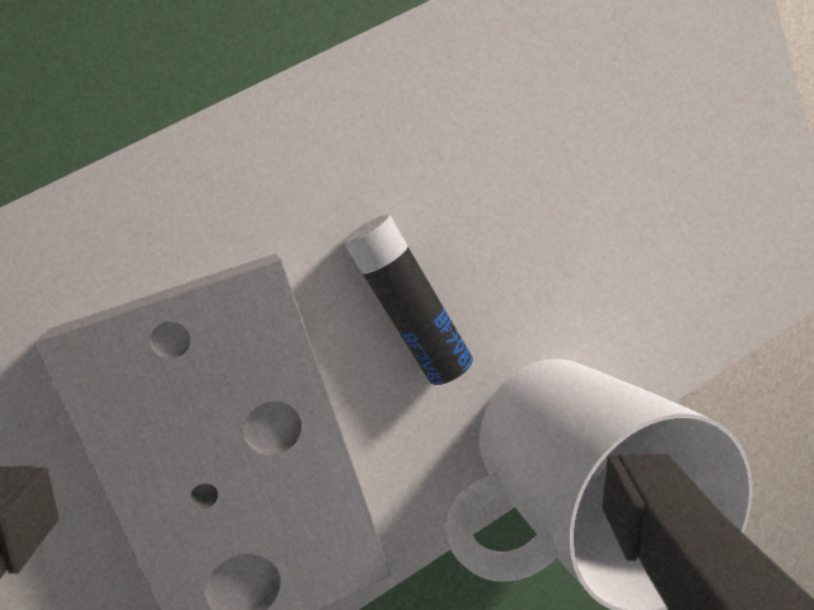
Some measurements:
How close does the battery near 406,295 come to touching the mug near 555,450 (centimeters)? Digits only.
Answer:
2.6
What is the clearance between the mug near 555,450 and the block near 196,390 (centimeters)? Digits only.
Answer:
2.8
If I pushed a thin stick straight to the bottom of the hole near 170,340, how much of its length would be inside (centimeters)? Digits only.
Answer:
0.5
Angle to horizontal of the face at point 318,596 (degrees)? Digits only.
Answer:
0
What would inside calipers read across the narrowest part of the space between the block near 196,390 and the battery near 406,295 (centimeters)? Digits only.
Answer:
2.5
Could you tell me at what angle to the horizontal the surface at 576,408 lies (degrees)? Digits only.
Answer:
88
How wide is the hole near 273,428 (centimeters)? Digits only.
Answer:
2.1
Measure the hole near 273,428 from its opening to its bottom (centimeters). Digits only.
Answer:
0.5
